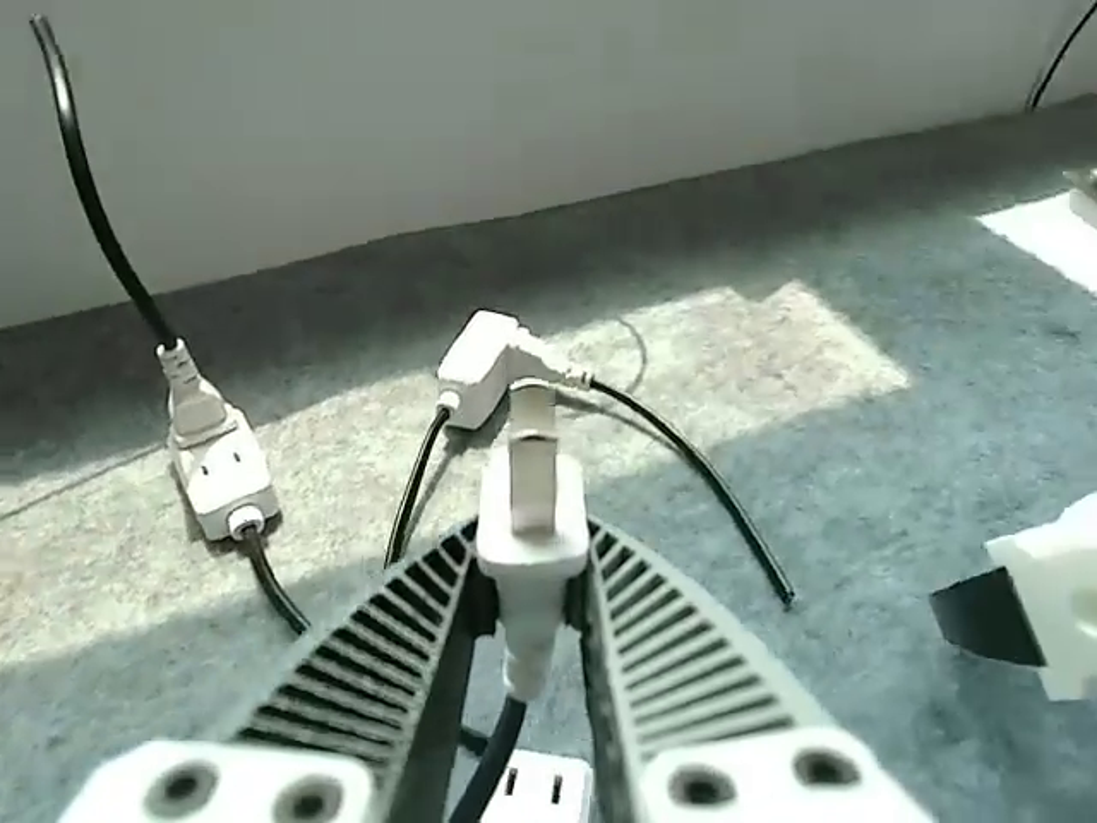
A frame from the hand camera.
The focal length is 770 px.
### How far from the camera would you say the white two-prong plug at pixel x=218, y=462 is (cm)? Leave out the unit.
29.2

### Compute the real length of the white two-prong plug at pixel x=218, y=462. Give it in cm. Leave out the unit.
7.0

